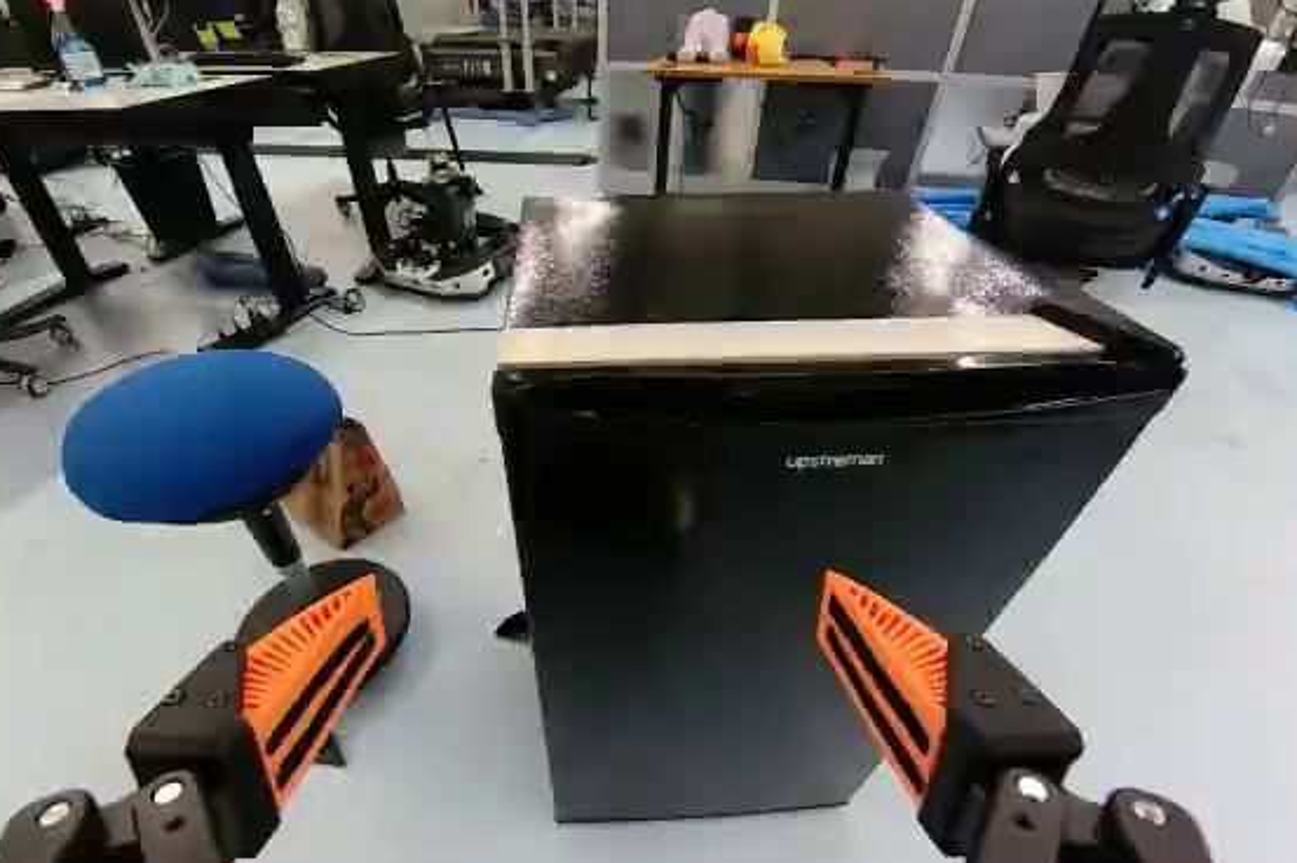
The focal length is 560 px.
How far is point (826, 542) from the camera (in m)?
0.450
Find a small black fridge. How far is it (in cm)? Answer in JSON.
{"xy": [763, 392], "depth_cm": 36.6}
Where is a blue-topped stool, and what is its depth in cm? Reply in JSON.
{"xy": [200, 439], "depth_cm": 64.4}
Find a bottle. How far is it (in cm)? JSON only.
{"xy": [80, 59], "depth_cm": 143.4}
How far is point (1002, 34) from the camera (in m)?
2.471
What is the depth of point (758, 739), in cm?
68.7
